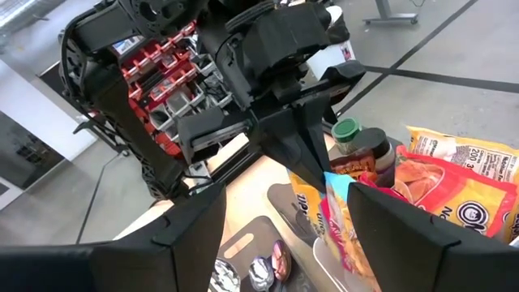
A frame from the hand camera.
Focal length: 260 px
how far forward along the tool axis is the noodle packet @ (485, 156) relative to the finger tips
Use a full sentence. The forward distance from the fingertips along the approach axis to the noodle packet @ (485, 156) is 5.3 in.
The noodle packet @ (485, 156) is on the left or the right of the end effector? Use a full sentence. With the gripper as reference, the noodle packet @ (485, 156) sits to the right.
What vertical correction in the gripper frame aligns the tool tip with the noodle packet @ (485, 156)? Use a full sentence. In the gripper frame, the vertical correction needed to align with the noodle packet @ (485, 156) is 1.6 in down.
